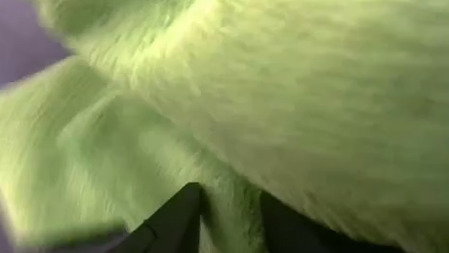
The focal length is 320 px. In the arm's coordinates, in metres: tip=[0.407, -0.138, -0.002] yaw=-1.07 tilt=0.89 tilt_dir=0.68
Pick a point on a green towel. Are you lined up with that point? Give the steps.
Green towel: pixel (230, 221)
Spot straight below the gripper: (232, 199)
Gap right in the picture ≈ 0.000 m
Gap up in the picture ≈ -0.009 m
Picture right, in the arm's axes = (cos(yaw), sin(yaw)) = (cos(-1.07), sin(-1.07)) = (0.480, -0.877)
Picture up, in the arm's axes = (-sin(yaw), cos(yaw)) = (0.877, 0.480)
Move = gap right × picture right + gap up × picture up = 0.000 × (0.480, -0.877) + (-0.009) × (0.877, 0.480) = (-0.008, -0.004) m
Target = tip + move = (0.407, -0.138) + (-0.008, -0.004) = (0.399, -0.142) m
Length of the move = √((-0.008)² + (-0.004)²) = 0.009 m
Lined up (within 0.02 m)? 0.009 < 0.02, so yes
